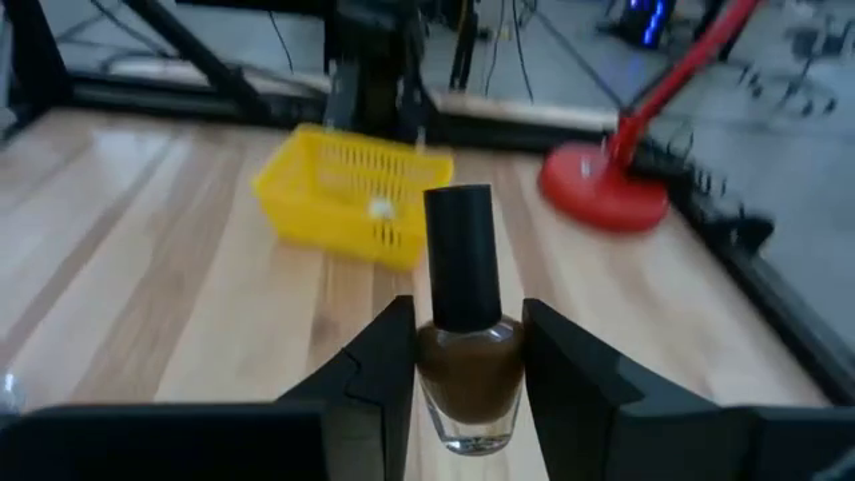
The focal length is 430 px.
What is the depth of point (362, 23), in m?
0.443
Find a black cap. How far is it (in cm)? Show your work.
Location: (458, 206)
Opposite edges: (457, 186), (468, 331)
Size in the image = √((468 − 457)² + (331 − 186)²) = 145 px
Real size ≈ 3.2 cm
Distance from the camera = focal length × real size ÷ size in the image = 430 × 3.2 ÷ 145 = 9.5 cm
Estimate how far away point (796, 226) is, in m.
2.191
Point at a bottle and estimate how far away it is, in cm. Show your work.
Location: (470, 340)
Opposite edges: (470, 186), (470, 454)
Size in the image = 454 − 186 = 268 px
Real size ≈ 6.2 cm
Distance from the camera = focal length × real size ÷ size in the image = 430 × 6.2 ÷ 268 = 9.9 cm
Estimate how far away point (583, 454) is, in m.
0.068
